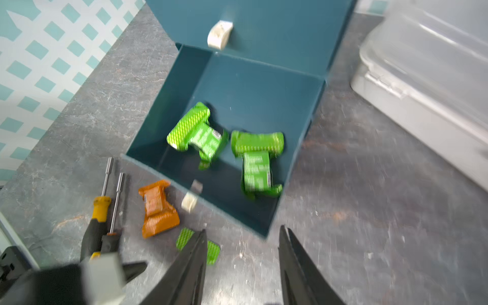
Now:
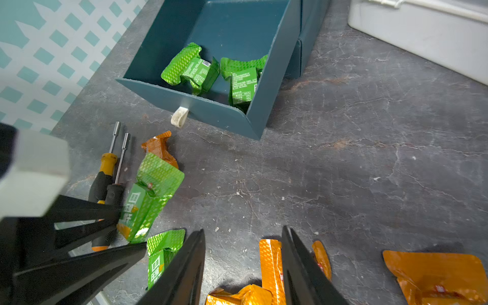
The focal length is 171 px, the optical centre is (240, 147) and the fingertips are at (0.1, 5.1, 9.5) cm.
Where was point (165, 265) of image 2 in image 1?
out of view
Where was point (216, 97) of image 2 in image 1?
[225, 168]
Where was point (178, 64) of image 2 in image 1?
[185, 127]
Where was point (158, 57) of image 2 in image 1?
[163, 112]
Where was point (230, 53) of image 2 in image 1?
[239, 120]
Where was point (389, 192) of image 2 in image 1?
[381, 270]
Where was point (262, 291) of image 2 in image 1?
out of view
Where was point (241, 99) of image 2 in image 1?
[254, 186]
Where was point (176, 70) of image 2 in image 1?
[183, 133]
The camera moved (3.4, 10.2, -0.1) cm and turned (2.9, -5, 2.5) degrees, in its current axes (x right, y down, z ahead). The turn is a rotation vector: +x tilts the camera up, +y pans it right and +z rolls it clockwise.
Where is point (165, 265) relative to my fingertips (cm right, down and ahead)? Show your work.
Same point in image 1: out of view, so can't triangulate
Estimated depth ≈ 22.5 cm
Right of the camera ≈ -9.9 cm
Down from the camera ≈ 14.5 cm
Offset = (right, down, depth) - fingertips = (-9.9, 14.5, 22.5) - (0.1, 5.1, 9.5) = (-10.0, 9.4, 13.0) cm
Would closing now pinch that exact spot? no
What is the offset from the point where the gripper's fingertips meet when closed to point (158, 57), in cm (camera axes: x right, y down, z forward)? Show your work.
Same point in image 1: (163, 112)
Lens distortion: small
Corrected for the turn = (163, 112) rotated by (-2.9, 5, -2.5) degrees = (180, 125)
Disparity in y = 125 - 57 = 68 px
Pixels from centre = 125 - 147 = -22 px
Depth = (focal length · move down - pixels from centre · move ahead) / disparity = (171 · 10.2 - (-22) · (-0.1)) / 68 = (1744.2 - 2.2) / 68 = 1742 / 68 = 25.6 cm
Right of the camera ≈ -12.2 cm
Down from the camera ≈ -12.5 cm
Offset = (right, down, depth) - fingertips = (-12.2, -12.5, 25.6) - (0.1, 5.1, 9.5) = (-12.3, -17.6, 16.1) cm
Would closing now pinch that exact spot? no
